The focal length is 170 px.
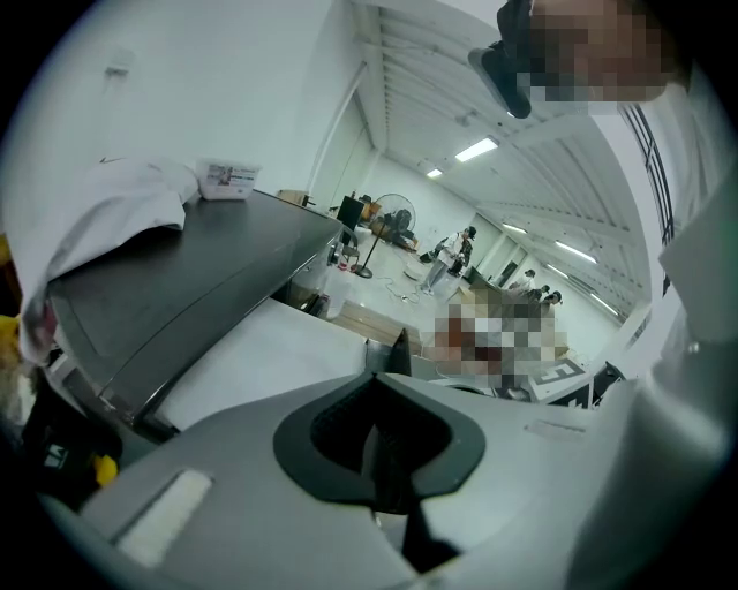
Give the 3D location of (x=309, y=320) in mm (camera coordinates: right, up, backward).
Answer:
(-82, -40, -222)

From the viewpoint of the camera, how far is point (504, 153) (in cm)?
188.7

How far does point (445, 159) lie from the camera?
3282 millimetres

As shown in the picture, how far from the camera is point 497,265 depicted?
4515mm

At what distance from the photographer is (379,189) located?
4621 mm

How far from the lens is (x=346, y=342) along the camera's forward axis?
22.4cm

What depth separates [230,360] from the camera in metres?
0.127

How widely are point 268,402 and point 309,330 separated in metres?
0.153

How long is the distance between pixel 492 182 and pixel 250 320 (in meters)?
4.684

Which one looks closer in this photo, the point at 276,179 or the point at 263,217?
the point at 263,217

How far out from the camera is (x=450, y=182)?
414.9cm

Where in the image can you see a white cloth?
(115, 219)

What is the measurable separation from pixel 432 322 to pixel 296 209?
251.3 cm

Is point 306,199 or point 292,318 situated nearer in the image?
point 292,318

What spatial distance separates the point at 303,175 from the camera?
160.0cm

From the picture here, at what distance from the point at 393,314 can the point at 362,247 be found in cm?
230.4

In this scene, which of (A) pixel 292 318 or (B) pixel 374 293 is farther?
(B) pixel 374 293

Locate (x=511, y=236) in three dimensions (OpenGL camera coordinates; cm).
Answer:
(408.1, 157.6, -415.9)
